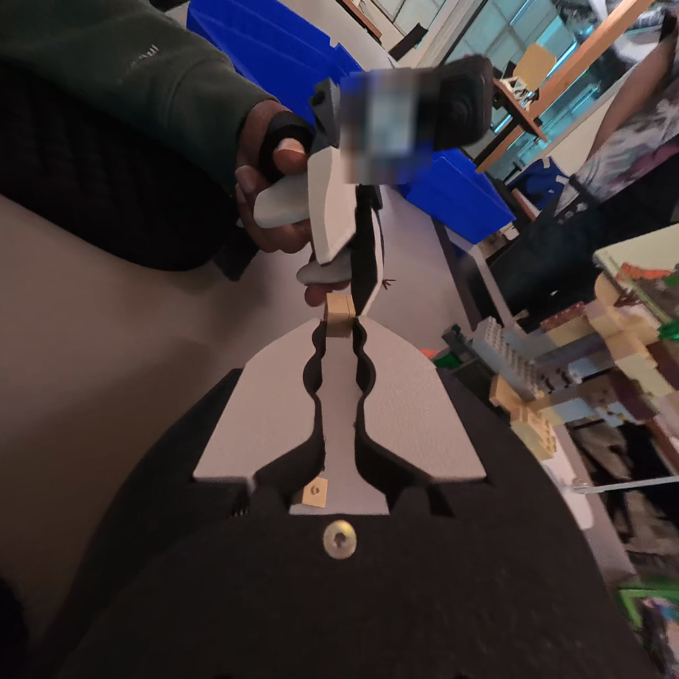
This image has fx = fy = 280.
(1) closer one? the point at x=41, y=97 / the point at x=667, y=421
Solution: the point at x=41, y=97
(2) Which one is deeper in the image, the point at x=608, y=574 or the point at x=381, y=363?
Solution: the point at x=608, y=574
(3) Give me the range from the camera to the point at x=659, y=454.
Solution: 1308 millimeters
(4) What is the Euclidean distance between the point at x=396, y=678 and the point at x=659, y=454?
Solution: 1998 millimeters
